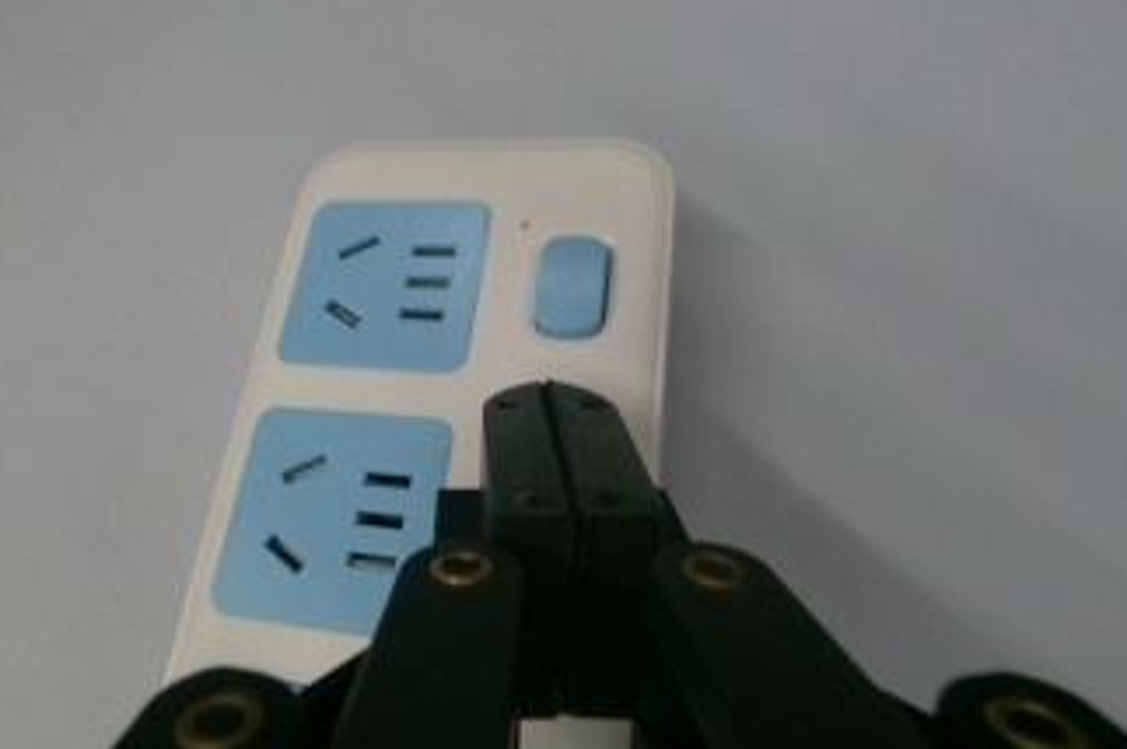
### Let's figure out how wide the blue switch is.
Close to 12 mm.

